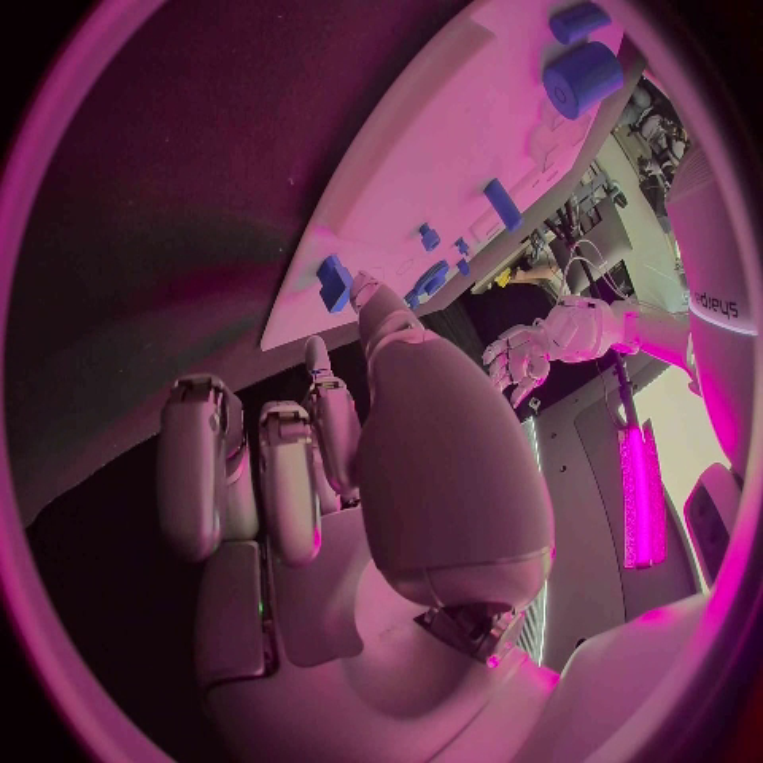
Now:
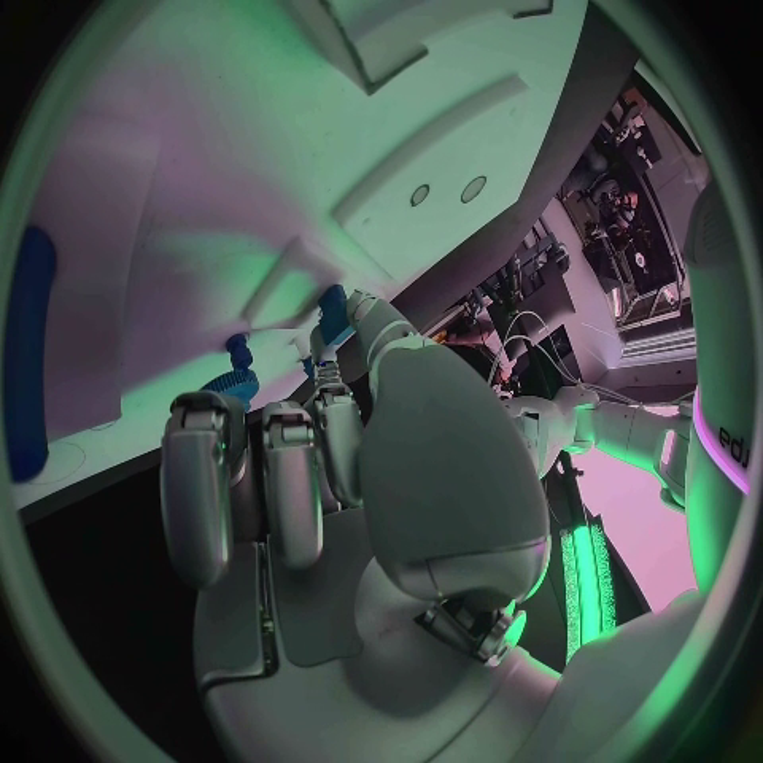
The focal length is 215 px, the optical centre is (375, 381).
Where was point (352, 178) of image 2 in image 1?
[519, 181]
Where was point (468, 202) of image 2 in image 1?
[548, 181]
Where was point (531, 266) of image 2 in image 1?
[588, 202]
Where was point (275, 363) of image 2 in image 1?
[451, 262]
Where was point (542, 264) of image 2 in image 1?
[599, 200]
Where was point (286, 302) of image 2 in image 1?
[487, 224]
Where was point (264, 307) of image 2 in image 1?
[483, 224]
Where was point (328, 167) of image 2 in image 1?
[516, 179]
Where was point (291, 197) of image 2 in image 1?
[506, 187]
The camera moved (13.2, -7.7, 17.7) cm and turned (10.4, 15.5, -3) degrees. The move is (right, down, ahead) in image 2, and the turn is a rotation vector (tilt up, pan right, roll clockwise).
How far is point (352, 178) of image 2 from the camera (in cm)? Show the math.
Match in image 1: (519, 181)
Lens distortion: too large to triangulate
Depth by eye ≈ 7.5 cm
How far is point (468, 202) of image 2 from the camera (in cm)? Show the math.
Match in image 1: (548, 181)
Lens distortion: too large to triangulate
Depth by eye ≈ 12.4 cm
